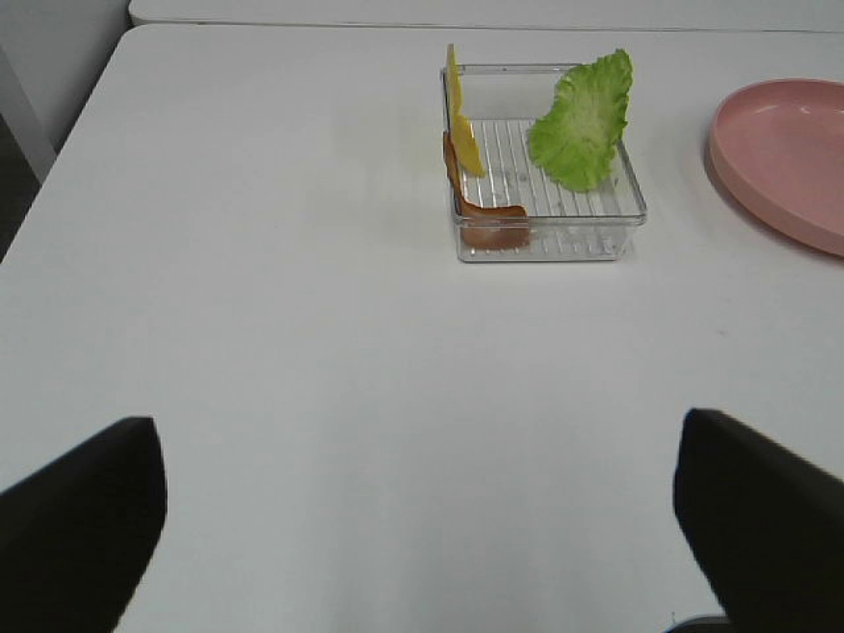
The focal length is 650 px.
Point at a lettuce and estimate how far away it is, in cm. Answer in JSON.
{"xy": [583, 119], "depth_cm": 51.0}
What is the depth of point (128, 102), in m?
0.587
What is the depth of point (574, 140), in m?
0.513
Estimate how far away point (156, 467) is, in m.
0.117
